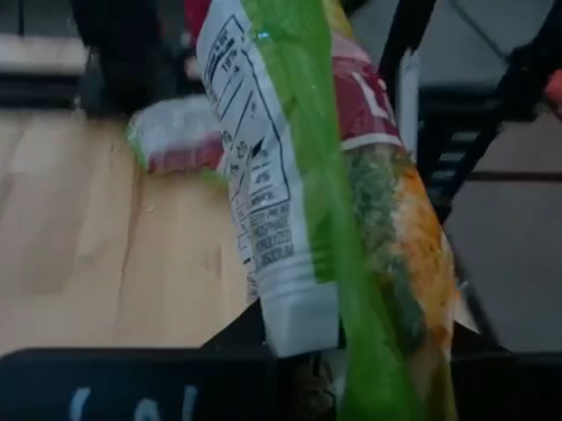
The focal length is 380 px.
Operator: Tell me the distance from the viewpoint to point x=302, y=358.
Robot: Depth: 0.063 m.
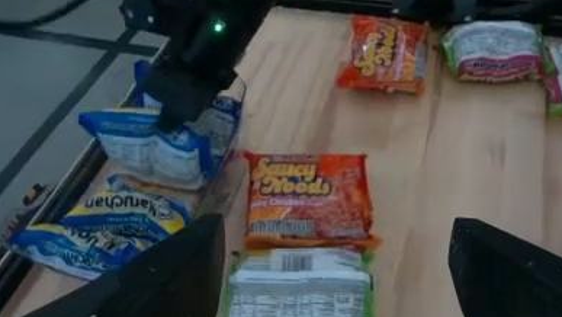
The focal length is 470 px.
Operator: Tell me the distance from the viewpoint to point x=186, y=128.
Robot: Depth: 0.485 m.
